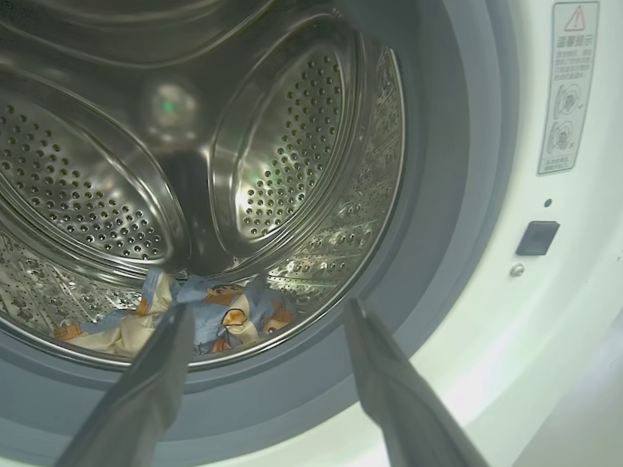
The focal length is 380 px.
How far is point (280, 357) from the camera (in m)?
0.30
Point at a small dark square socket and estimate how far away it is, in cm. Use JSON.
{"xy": [538, 236], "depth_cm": 22.1}
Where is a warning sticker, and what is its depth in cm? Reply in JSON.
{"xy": [565, 82], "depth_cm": 17.3}
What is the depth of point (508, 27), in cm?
15.1
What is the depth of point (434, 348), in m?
0.25
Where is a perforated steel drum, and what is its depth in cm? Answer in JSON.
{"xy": [55, 176], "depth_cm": 47.8}
